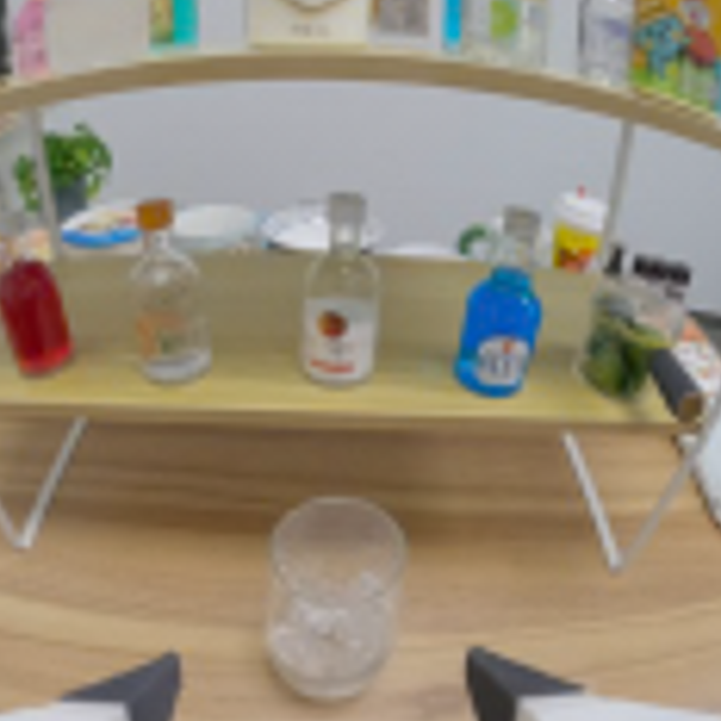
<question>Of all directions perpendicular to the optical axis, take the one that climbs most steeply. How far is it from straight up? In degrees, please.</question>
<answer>Around 34°</answer>
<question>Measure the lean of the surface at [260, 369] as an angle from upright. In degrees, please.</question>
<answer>Around 89°</answer>
